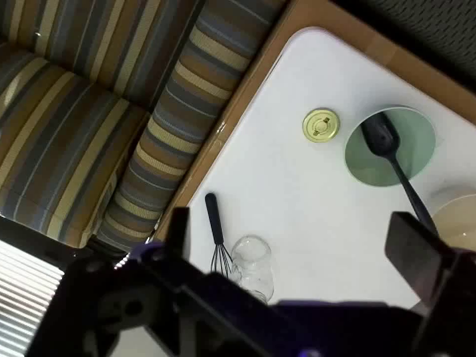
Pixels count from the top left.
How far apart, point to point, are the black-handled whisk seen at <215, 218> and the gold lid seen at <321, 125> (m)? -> 0.299
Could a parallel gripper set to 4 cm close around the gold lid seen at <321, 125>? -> no
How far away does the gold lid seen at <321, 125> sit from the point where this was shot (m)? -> 0.682
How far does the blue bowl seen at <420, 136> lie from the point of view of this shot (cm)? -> 63.9
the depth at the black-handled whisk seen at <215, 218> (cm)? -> 79.8
